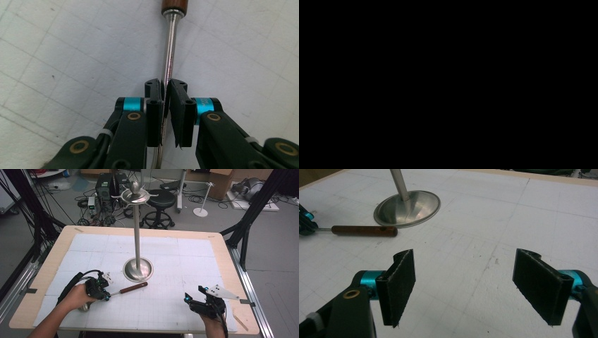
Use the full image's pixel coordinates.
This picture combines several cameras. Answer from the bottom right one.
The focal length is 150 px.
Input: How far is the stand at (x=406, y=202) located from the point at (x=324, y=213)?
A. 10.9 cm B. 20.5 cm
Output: B
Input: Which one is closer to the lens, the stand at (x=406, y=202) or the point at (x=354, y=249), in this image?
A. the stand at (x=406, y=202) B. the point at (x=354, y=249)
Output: B
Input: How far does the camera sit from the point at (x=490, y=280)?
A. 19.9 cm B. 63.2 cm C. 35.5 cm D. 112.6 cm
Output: A
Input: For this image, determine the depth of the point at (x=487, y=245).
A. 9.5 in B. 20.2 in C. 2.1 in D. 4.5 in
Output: A
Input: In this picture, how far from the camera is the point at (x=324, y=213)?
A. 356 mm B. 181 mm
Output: A
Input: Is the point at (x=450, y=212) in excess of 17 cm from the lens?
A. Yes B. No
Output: A
